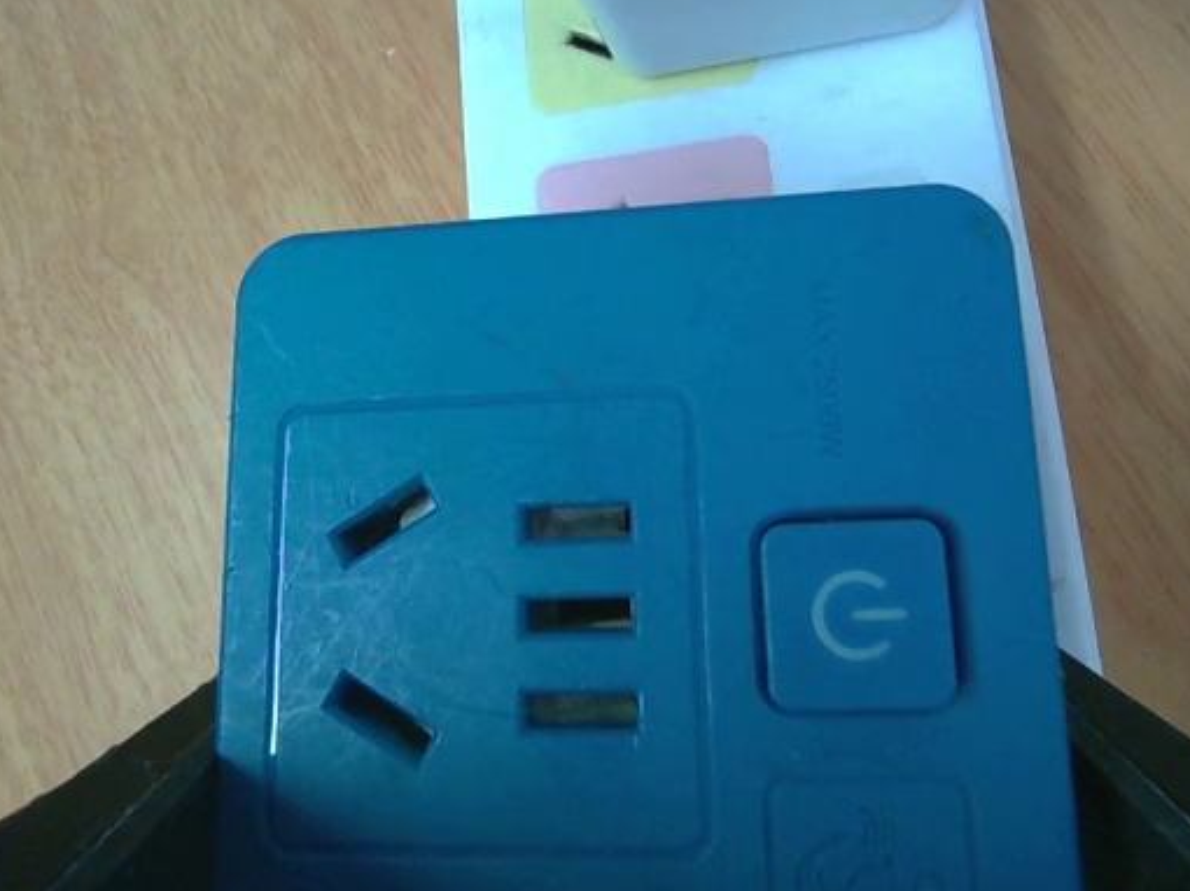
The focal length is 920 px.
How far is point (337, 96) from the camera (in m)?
0.178
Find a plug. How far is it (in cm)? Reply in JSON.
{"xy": [638, 572], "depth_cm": 6.7}
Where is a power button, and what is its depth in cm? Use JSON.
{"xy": [859, 635], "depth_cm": 6.4}
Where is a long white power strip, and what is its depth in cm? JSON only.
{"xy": [565, 129], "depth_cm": 13.5}
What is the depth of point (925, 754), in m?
0.062
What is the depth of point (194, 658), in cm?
16.6
